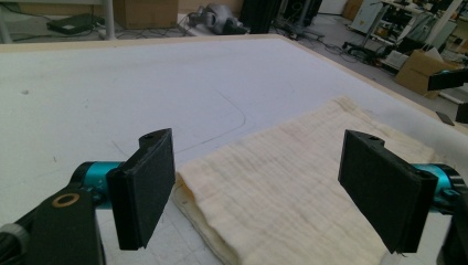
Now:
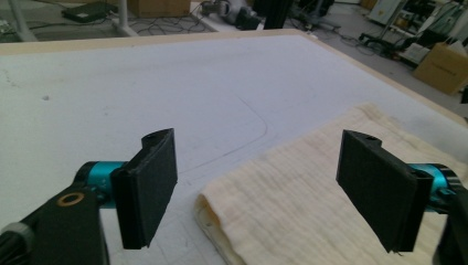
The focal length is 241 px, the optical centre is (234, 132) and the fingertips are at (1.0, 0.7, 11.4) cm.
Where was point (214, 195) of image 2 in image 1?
[190, 174]
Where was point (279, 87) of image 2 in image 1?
[259, 84]
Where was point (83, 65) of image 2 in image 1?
[64, 64]
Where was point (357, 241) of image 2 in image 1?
[328, 215]
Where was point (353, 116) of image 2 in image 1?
[329, 108]
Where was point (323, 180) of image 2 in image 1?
[298, 163]
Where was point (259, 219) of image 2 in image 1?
[234, 196]
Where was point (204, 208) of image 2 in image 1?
[180, 186]
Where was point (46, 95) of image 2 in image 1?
[26, 90]
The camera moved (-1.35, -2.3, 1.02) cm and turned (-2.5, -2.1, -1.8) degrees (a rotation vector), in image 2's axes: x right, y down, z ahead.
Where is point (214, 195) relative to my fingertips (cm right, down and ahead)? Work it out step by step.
Match in image 1: (190, 174)
Lens distortion: small
Without the rotation = (190, 174) rotated by (2.5, 2.1, 1.8) degrees = (198, 162)
Disparity in y = 162 - 195 = -33 px
Pixels from centre = 162 - 132 = 30 px
Depth = (focal length × move down - pixels from centre × move ahead) / disparity = (241 × (-2.3) - 30 × 1.02) / (-33) = (-554.3 - 30.6) / (-33) = -584.9 / (-33) = 17.7 cm
Right of the camera = (x - centre x) × depth / focal length = (214 - 234) × 17.7 / 241 = -1.5 cm
Down from the camera = (y - centre y) × depth / focal length = (195 - 132) × 17.7 / 241 = 4.6 cm
From the fingertips = (right, down, depth) - fingertips = (-1.5, 4.6, 17.7) - (1.0, 0.7, 11.4) = (-2.5, 3.9, 6.3) cm
Between the fingers? no
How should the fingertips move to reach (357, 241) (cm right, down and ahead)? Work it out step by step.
Match in image 1: (328, 215)
Lens distortion: small
Without the rotation = (328, 215) rotated by (2.5, 2.1, 1.8) degrees = (334, 208)
Disparity in y = 208 - 241 = -33 px
Pixels from centre = 208 - 132 = 76 px
Depth = (focal length × move down - pixels from centre × move ahead) / disparity = (241 × (-2.3) - 76 × 1.02) / (-33) = (-554.3 - 77.52) / (-33) = -631.82 / (-33) = 19.1 cm
Right of the camera ≈ 9.8 cm
Down from the camera ≈ 8.8 cm
From the fingertips = (right, down, depth) - fingertips = (9.8, 8.8, 19.1) - (1.0, 0.7, 11.4) = (8.8, 8.1, 7.7) cm
Between the fingers? no
